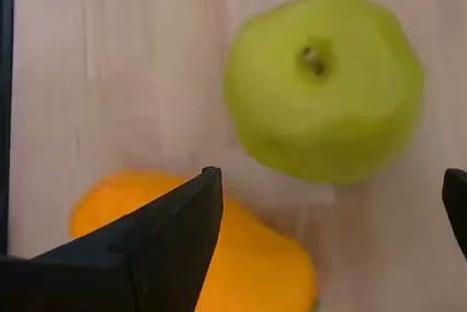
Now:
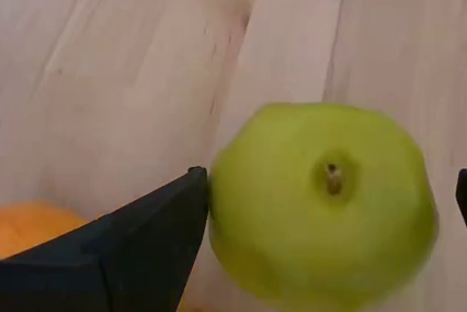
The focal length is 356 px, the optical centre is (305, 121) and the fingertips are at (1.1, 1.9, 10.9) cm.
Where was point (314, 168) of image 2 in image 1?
[296, 55]
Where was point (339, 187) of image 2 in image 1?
[321, 66]
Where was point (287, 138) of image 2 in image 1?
[273, 42]
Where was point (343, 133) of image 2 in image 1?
[319, 19]
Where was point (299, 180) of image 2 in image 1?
[287, 69]
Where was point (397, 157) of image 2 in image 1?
[367, 25]
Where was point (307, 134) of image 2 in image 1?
[288, 32]
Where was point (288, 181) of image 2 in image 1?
[278, 72]
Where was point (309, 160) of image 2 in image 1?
[291, 50]
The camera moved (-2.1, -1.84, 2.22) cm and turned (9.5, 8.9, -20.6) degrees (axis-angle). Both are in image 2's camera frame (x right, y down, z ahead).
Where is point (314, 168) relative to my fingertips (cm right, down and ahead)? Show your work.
Match in image 1: (296, 55)
Lens distortion: small
Without the rotation = (296, 55) rotated by (-9.5, -8.9, 20.6) degrees = (255, 104)
Shift in y = 104 − 168 = -64 px
Pixels from centre = 104 − 121 = -17 px
Depth = (focal length × move down − pixels from centre × move ahead) ÷ shift = (356 × (-1.84) − (-17) × 2.22) ÷ (-64) = (-655.04 − (-37.74)) ÷ (-64) = -617.3 ÷ (-64) = 9.6 cm
Right of the camera = (x − centre x) × depth ÷ focal length = (314 − 305) × 9.6 ÷ 356 = 0.2 cm
Down from the camera = (y − centre y) × depth ÷ focal length = (168 − 121) × 9.6 ÷ 356 = 1.3 cm
From the fingertips = (right, down, depth) − fingertips = (0.2, 1.3, 9.6) − (1.1, 1.9, 10.9) = (-0.9, -0.6, -1.3) cm
Between the fingers? yes
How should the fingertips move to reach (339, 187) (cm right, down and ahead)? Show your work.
Match in image 1: (321, 66)
Lens distortion: small
Without the rotation = (321, 66) rotated by (-9.5, -8.9, 20.6) degrees = (274, 123)
Shift in x = 274 − 339 = -65 px
Pixels from centre = 274 − 305 = -31 px
Depth = (focal length × move right − pixels from centre × move ahead) ÷ shift = (356 × (-2.1) − (-31) × 2.22) ÷ (-65) = (-747.6 − (-68.82)) ÷ (-65) = -678.78 ÷ (-65) = 10.4 cm
Right of the camera = (x − centre x) × depth ÷ focal length = (339 − 305) × 10.4 ÷ 356 = 1.0 cm
Down from the camera = (y − centre y) × depth ÷ focal length = (187 − 121) × 10.4 ÷ 356 = 1.9 cm
From the fingertips = (right, down, depth) − fingertips = (1.0, 1.9, 10.4) − (1.1, 1.9, 10.9) = (-0.1, 0.0, -0.5) cm
Between the fingers? yes
